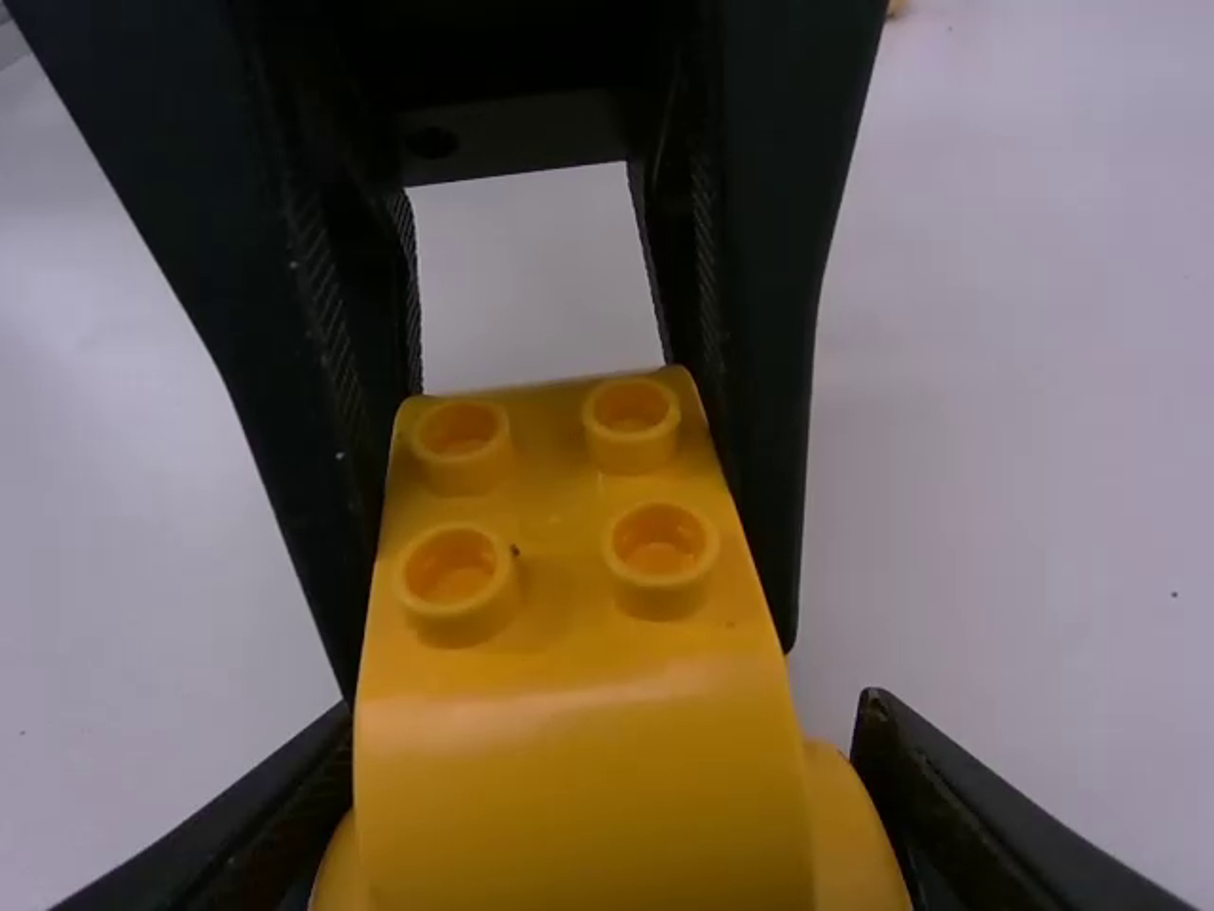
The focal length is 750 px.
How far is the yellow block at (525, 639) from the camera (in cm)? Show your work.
Physical span ≈ 3.5 cm
Opposite edges: (367, 639), (774, 639)
Span in pixels = 774 - 367 = 407 px
Depth = focal length * physical span / span in pixels = 750 * 3.5 / 407 = 6.4 cm
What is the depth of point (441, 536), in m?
0.067
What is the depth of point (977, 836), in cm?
6.2
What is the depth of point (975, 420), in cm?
15.7
